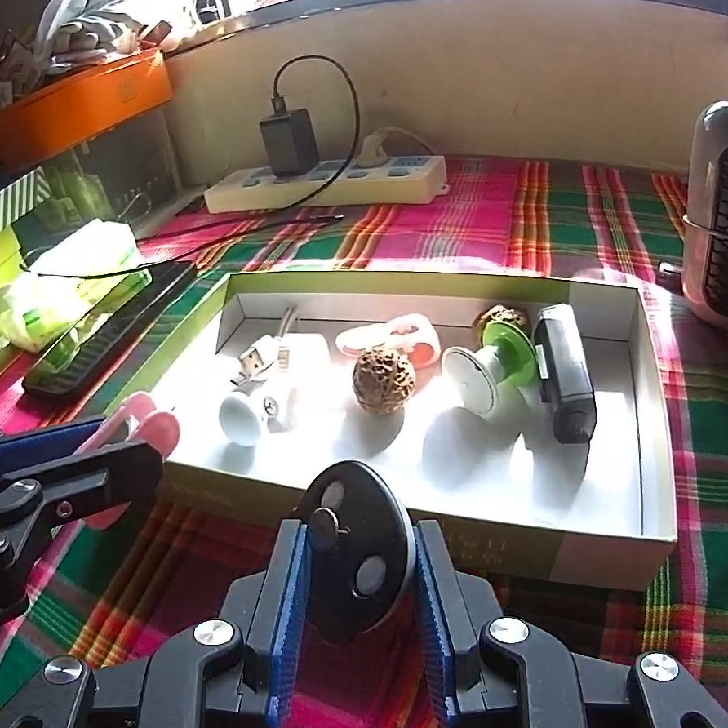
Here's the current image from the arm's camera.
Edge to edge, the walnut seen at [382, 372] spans 2.9 cm.
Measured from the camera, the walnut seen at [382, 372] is 22.1 cm away.
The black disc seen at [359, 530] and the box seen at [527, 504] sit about 9.9 cm from each other.
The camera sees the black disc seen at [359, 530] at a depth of 11.4 cm.
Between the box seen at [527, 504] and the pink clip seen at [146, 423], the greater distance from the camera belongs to the box.
